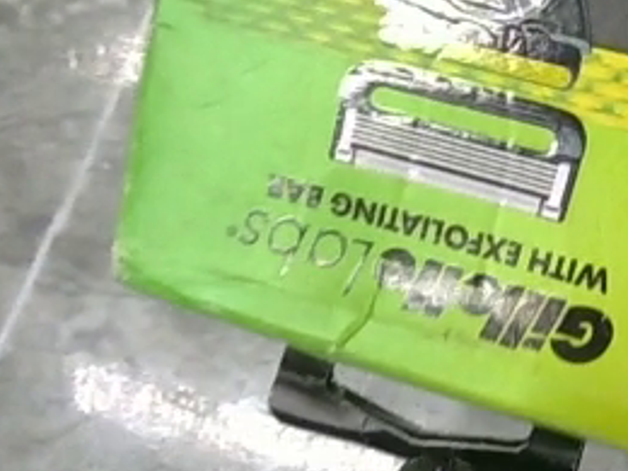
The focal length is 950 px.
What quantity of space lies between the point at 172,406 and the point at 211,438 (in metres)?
0.013

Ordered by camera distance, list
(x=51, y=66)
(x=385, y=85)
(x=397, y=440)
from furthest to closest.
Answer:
(x=51, y=66) → (x=397, y=440) → (x=385, y=85)

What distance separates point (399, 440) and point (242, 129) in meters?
0.056

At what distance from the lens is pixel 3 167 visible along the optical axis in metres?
0.263

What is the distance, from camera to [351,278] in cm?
13.6

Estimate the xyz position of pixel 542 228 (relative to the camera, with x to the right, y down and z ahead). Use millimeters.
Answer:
(30, -1, 125)

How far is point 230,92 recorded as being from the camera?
0.142 m

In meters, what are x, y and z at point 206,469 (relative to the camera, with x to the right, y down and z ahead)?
(-0.027, 0.059, 0.241)

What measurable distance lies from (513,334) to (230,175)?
0.154ft

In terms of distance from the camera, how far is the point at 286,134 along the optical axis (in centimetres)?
13.9

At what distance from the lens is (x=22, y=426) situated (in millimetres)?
265

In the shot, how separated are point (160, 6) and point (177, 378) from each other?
0.395 ft

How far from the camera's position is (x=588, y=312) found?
12.2 cm

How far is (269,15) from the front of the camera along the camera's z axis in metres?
0.139

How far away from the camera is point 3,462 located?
0.268m

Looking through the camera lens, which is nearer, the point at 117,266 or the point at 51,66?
the point at 117,266

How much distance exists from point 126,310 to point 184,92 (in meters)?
0.116

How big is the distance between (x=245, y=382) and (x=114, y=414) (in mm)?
39

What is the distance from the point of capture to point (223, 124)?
0.142 meters

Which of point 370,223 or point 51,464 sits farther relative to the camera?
point 51,464

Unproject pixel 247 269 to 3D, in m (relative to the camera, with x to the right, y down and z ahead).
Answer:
(-0.009, 0.005, 0.142)

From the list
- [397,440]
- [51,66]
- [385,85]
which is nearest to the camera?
[385,85]
